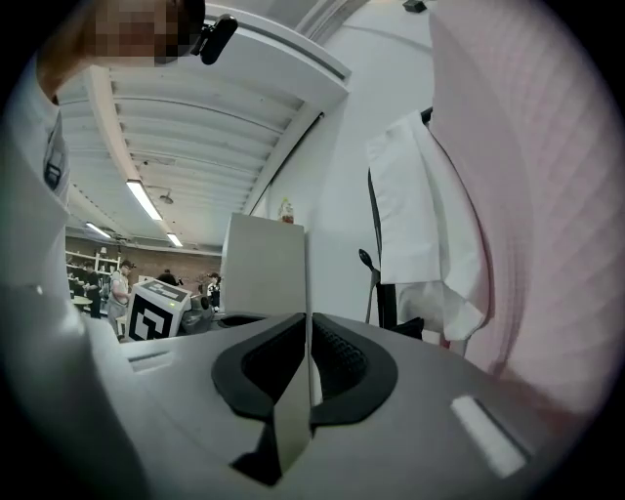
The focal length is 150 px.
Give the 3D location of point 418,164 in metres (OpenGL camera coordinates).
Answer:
(0.147, 0.114, -0.165)

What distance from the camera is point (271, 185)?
1630mm

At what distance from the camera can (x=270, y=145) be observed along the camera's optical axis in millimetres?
1352

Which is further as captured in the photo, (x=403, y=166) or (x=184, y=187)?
(x=184, y=187)

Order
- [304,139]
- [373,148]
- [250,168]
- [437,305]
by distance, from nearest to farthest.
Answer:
[437,305] < [373,148] < [304,139] < [250,168]

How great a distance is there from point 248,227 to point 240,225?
37 mm

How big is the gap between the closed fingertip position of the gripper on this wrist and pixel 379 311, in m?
0.183

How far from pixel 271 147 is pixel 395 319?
5.806 ft

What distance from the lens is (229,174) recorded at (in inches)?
65.48

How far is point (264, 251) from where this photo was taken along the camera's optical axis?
0.681m

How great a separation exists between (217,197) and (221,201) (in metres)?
0.121

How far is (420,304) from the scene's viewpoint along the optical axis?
0.647ft

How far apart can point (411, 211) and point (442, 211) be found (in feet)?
0.137

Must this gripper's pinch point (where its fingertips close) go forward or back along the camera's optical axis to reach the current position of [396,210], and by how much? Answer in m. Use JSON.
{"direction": "forward", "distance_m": 0.085}

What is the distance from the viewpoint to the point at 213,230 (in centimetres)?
328.1

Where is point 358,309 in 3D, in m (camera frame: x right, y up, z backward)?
(0.173, -0.242, -0.522)

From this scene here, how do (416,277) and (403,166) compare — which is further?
(403,166)

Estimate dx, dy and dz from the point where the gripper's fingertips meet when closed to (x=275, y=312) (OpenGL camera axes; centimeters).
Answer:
(-17.0, -26.6, -54.2)

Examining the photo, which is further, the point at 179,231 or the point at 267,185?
the point at 179,231

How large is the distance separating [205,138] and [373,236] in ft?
5.829

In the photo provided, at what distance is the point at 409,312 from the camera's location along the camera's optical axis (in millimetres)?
206

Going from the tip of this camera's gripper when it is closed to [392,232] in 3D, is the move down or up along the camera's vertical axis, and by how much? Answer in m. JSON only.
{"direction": "up", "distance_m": 0.071}

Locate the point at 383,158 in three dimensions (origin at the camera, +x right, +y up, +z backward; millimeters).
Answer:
(131, 164, -238)

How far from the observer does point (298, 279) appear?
0.754 meters

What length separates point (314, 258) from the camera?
79.1 cm

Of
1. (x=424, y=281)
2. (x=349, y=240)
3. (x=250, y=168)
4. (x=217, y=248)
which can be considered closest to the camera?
(x=424, y=281)

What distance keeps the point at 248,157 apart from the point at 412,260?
1881mm
